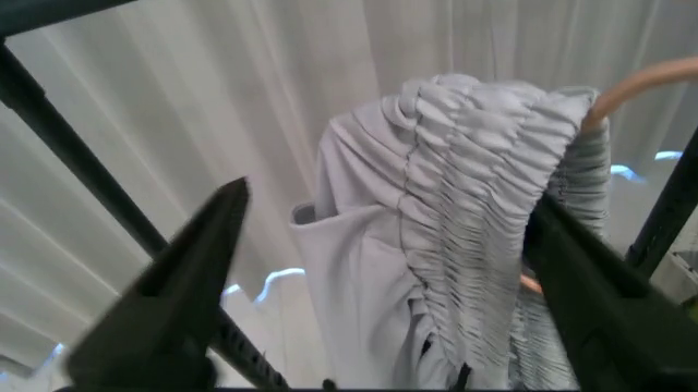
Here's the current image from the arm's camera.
What distance is point column 57, row 270 from the camera at? Answer: The camera is 107.7 cm from point column 57, row 270.
What's the z-distance of point column 334, row 96 from the camera? Answer: 100.1 cm or so.
i need the depth for point column 662, row 146 Answer: I'd estimate 141.5 cm.
What's the z-distance of point column 147, row 195 from the camera? Answer: Looks like 102.5 cm.
